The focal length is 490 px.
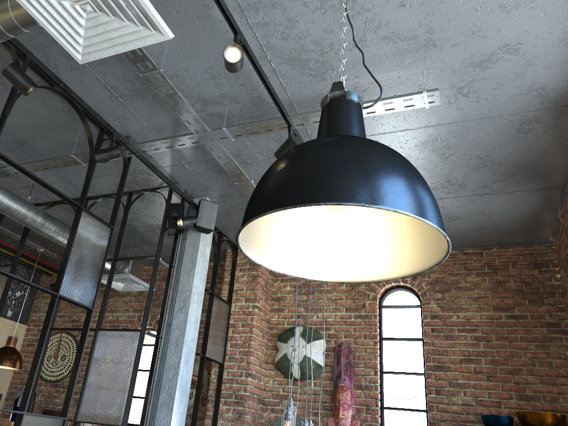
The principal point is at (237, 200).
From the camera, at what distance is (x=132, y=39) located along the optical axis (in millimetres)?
2070

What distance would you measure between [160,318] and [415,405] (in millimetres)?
2426

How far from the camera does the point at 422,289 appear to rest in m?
4.67

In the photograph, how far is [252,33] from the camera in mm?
2562

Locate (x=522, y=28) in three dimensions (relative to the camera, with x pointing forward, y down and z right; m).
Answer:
(2.35, -0.82, 1.37)

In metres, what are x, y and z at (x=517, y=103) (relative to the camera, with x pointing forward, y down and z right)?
(2.82, -0.56, 1.61)

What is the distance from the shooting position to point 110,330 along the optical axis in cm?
381

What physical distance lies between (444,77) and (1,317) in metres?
5.91

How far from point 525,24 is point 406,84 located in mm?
638

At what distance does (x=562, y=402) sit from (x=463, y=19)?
3251 millimetres

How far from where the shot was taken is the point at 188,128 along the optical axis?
3.17 metres

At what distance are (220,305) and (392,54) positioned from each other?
3.08 metres

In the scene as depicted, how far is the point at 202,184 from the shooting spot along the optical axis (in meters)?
4.13

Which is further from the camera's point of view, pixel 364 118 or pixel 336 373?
pixel 336 373

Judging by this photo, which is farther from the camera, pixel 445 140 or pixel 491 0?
pixel 445 140

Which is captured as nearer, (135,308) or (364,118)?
(364,118)

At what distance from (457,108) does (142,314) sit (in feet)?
14.2

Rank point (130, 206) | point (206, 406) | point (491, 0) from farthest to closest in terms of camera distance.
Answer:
1. point (206, 406)
2. point (130, 206)
3. point (491, 0)

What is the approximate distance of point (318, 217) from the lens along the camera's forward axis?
1.51 m

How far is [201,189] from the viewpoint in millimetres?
4215

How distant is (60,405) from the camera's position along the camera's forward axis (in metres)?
5.82

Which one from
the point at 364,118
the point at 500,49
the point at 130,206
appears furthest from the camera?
the point at 130,206

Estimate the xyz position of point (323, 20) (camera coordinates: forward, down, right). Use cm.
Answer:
(244, -90, 42)
